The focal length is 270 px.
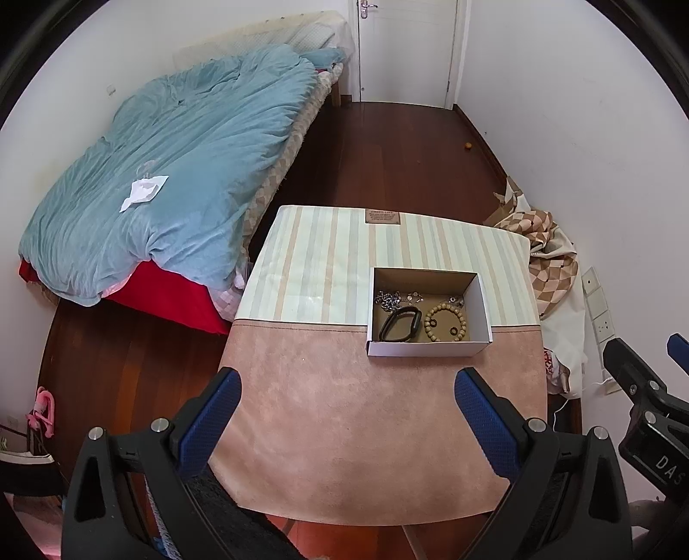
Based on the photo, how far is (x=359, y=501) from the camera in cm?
29.2

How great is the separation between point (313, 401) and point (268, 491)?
0.543 ft

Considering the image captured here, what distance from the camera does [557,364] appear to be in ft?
1.98

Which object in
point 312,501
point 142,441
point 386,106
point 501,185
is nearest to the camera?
point 142,441

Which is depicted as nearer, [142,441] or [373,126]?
[142,441]

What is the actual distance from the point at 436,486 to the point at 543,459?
1.155 feet

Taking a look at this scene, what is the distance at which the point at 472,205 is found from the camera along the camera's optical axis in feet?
4.02

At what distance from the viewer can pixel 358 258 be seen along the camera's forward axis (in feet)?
1.65

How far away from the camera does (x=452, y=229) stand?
53.3 centimetres

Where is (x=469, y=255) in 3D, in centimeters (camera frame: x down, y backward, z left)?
(-7.5, -49.8, -25.2)

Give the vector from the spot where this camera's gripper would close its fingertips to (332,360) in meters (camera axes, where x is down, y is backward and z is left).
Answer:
(0.072, -0.275, 0.021)

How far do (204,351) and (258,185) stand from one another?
651 mm

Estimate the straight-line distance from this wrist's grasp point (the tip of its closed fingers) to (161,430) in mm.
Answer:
92

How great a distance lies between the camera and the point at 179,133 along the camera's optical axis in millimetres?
672

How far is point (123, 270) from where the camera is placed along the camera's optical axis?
41.3 cm

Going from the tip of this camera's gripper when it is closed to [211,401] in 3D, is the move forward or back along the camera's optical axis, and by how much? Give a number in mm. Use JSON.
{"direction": "back", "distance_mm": 47}

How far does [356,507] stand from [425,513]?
0.342ft

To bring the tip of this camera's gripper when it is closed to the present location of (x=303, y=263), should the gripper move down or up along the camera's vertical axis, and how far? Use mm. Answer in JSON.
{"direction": "up", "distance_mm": 90}

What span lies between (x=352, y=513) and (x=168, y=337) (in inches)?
38.25

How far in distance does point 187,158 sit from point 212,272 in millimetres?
278

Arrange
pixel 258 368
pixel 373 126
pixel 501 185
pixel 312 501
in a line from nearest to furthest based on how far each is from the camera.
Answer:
pixel 312 501
pixel 258 368
pixel 501 185
pixel 373 126

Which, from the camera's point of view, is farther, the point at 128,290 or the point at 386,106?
the point at 386,106

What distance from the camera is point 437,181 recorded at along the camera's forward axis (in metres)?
1.32

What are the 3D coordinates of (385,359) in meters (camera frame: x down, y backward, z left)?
(0.104, -0.402, -0.062)

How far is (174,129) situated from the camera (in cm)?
71.2

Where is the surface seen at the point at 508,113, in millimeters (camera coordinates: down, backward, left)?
(-1046, -1059, -949)

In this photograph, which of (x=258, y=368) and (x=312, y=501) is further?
(x=258, y=368)
